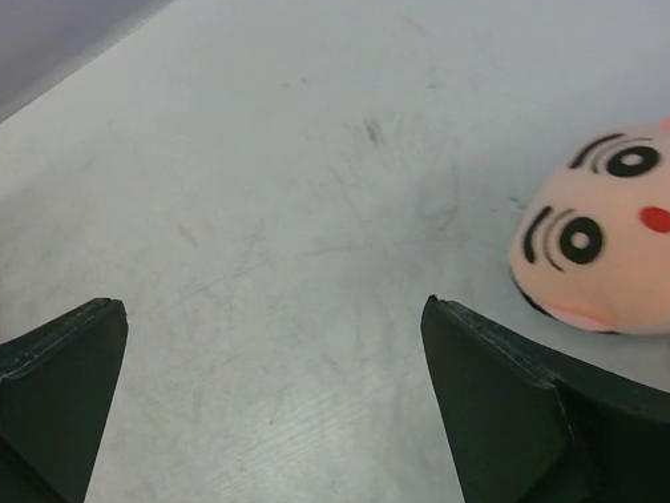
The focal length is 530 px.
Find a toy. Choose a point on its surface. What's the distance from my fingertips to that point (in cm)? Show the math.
Where the fingertips would meet: at (263, 303), depth ≈ 14.9 cm
Toy: at (605, 253), depth ≈ 23.1 cm
Forward = object depth − fingertip depth = 23.1 − 14.9 = 8.2 cm
Right of the fingertips ≈ 15.1 cm
Down from the fingertips ≈ -1.2 cm
Total distance = √(forward² + right² + down²) = √(8.2² + 15.1² + (-1.2)²) = 17.2 cm
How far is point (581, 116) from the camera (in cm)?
33.9
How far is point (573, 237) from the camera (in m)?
0.243
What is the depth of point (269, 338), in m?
0.372
